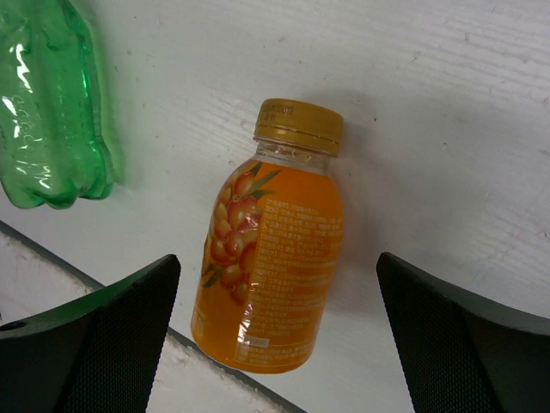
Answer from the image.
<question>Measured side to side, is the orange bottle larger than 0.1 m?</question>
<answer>No.</answer>
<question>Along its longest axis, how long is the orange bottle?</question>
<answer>0.111 m.</answer>
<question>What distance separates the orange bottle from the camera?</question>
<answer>0.132 m.</answer>
